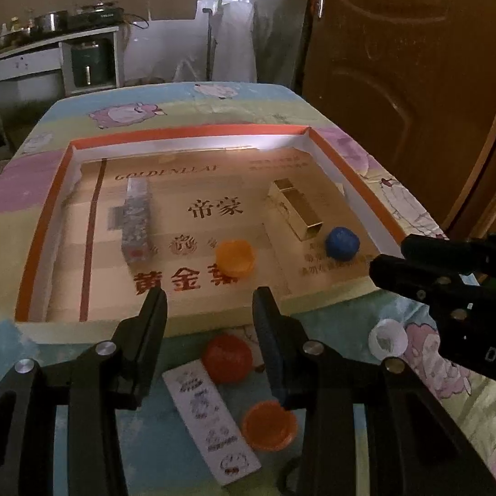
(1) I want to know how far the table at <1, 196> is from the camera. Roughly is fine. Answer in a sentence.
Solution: The camera is 10 inches from the table at <1, 196>.
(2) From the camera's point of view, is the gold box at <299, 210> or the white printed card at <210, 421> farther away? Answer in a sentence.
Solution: The gold box is the more distant one.
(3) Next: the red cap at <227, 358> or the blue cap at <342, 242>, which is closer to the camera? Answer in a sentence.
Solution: That's the red cap.
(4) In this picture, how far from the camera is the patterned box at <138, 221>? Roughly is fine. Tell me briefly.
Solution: Depth: 8 inches.
